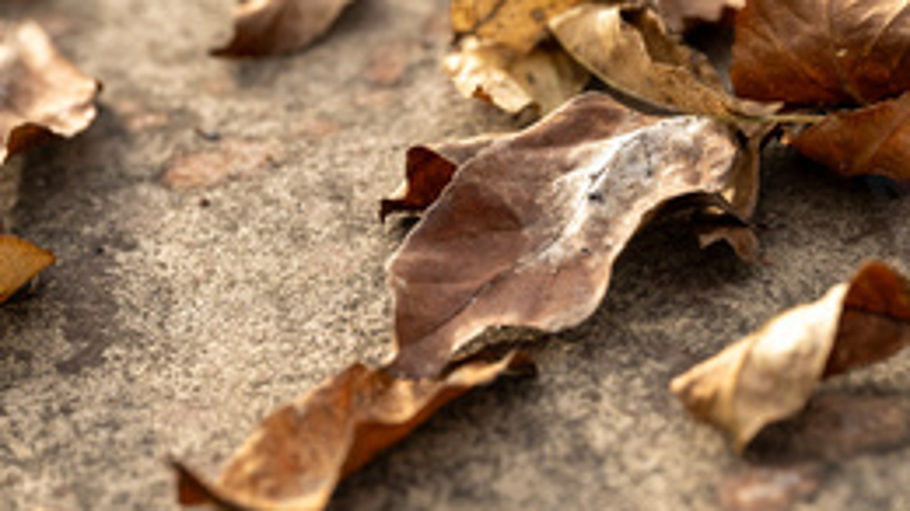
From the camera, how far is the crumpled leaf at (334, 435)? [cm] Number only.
35.7
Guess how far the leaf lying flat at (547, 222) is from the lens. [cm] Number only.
37.8
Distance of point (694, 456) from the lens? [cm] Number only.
35.3
